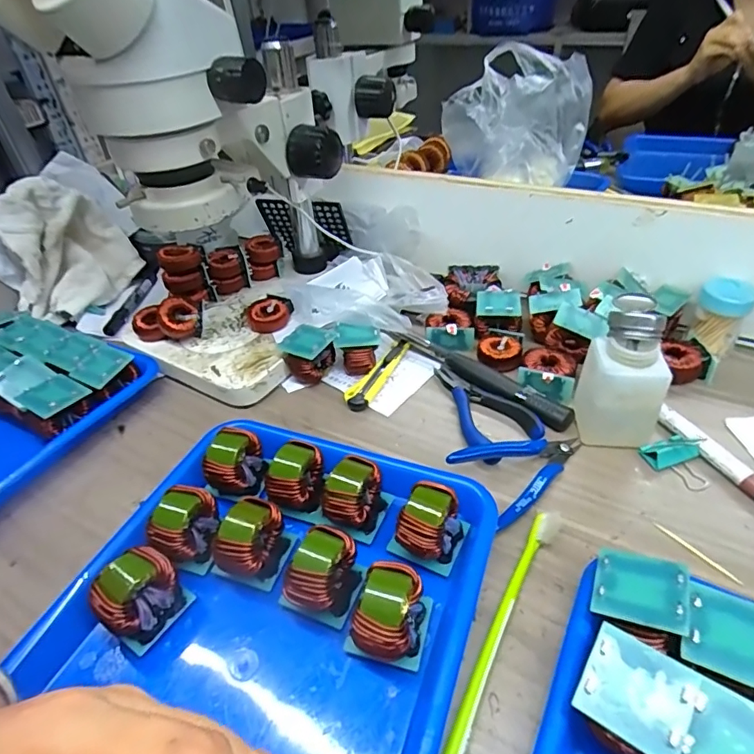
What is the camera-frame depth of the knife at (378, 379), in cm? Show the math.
Opposite edges: (410, 345), (348, 407)
Real size parallel to the image plane ≈ 8.9 cm
Size in the image = sqrt((410 - 348)^2 + (407 - 345)^2) = 88 px
Focal length ≈ 500 px
Depth = focal length * real size / size in the image = 500 * 8.9 / 88 = 50.6 cm
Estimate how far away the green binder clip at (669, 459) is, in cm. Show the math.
Opposite edges: (639, 449), (708, 486)
Real size parallel to the image plane ≈ 6.3 cm
Size in the image = sqrt((708 - 639)^2 + (486 - 449)^2) = 78 px
Depth = focal length * real size / size in the image = 500 * 6.3 / 78 = 40.4 cm
